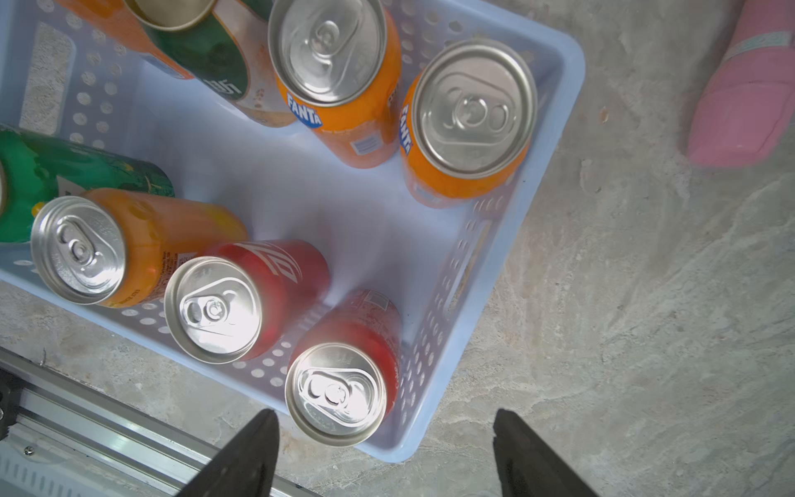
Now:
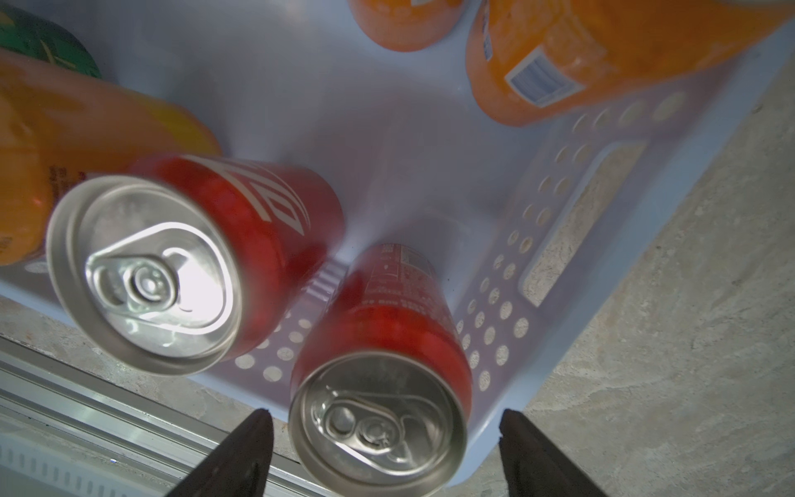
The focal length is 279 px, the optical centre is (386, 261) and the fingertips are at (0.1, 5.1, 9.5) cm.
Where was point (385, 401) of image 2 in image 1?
[340, 374]
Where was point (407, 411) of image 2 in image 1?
[353, 380]
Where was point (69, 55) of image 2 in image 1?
[158, 181]
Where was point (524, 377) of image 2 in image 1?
[437, 368]
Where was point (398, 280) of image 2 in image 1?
[357, 309]
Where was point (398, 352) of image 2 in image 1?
[346, 343]
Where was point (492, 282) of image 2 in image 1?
[432, 313]
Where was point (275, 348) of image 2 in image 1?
[278, 366]
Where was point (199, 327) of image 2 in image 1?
[237, 335]
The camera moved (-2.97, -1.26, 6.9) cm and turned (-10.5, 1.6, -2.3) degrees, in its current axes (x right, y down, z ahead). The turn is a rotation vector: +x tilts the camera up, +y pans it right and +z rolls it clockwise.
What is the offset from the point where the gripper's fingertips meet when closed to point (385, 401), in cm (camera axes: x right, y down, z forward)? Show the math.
Match in image 1: (340, 374)
Lens distortion: small
Without the rotation = (340, 374) rotated by (10.5, -1.6, 2.3) degrees = (331, 316)
Parallax in y = 316 - 401 = -85 px
Pixels from centre = 316 - 261 = 55 px
Depth = (focal length * move down - pixels from centre * move ahead) / parallax = (279 * (-1.26) - 55 * 6.9) / (-85) = (-351.54 - 379.5) / (-85) = -731.04 / (-85) = 8.6 cm
Right of the camera ≈ 0.0 cm
Down from the camera ≈ 4.0 cm
From the fingertips = (right, down, depth) - fingertips = (0.0, 4.0, 8.6) - (0.1, 5.1, 9.5) = (-0.1, -1.1, -0.9) cm
If I closed now, would that point be between the fingertips? maybe
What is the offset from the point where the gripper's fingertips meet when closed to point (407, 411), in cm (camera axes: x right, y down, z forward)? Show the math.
Match in image 1: (353, 380)
Lens distortion: small
Without the rotation = (353, 380) rotated by (10.5, -1.6, 2.3) degrees = (344, 322)
Parallax in y = 322 - 411 = -89 px
Pixels from centre = 322 - 261 = 61 px
Depth = (focal length * move down - pixels from centre * move ahead) / parallax = (279 * (-1.26) - 61 * 6.9) / (-89) = (-351.54 - 420.9) / (-89) = -772.44 / (-89) = 8.7 cm
Right of the camera ≈ 0.7 cm
Down from the camera ≈ 4.3 cm
From the fingertips = (right, down, depth) - fingertips = (0.7, 4.3, 8.7) - (0.1, 5.1, 9.5) = (0.6, -0.8, -0.8) cm
If I closed now, would that point be between the fingertips? maybe
